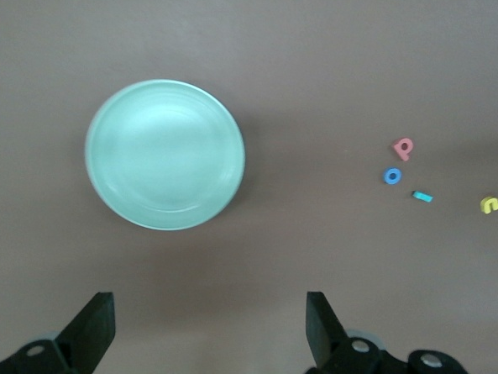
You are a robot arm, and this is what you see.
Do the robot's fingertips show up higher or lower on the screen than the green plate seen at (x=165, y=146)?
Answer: lower
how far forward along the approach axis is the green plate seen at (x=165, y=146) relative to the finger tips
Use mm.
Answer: 275 mm
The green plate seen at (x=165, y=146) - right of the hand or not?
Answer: nope
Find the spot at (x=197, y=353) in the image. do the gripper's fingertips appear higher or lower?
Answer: higher
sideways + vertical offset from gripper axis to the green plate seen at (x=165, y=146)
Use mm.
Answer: left by 79 mm, then up by 77 mm
